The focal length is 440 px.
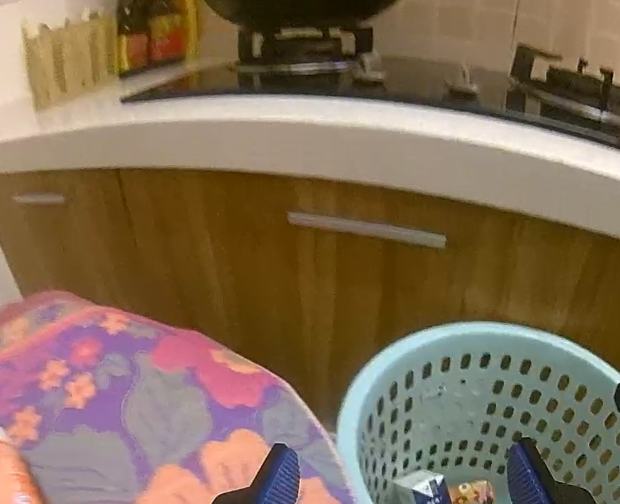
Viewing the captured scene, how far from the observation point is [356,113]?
0.36m

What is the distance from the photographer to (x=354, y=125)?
13.04 inches

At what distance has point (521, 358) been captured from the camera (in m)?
0.37

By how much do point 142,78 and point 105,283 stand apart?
16.03 inches

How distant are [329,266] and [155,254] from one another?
228mm

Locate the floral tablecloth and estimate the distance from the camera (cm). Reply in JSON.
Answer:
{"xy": [155, 411], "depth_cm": 23.5}

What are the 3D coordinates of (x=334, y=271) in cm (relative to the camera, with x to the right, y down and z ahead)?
(2.4, 2.0, 43.1)

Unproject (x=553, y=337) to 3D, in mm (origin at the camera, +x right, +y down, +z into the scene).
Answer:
(225, 74, 354)

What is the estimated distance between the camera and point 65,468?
204 millimetres

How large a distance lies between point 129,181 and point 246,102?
0.16 m

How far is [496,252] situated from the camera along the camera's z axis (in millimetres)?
353

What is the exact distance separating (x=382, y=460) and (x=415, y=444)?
56 mm

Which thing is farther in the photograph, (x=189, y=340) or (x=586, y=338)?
(x=586, y=338)

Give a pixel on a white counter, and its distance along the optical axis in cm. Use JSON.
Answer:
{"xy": [333, 133], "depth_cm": 34.1}

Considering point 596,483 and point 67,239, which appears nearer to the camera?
point 596,483

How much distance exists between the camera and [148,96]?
499 millimetres

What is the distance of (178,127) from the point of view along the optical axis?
0.39 metres

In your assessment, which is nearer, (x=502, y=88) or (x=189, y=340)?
(x=189, y=340)

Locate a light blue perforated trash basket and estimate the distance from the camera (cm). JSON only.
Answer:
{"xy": [375, 397], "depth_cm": 32.9}

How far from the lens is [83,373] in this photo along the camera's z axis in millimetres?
266
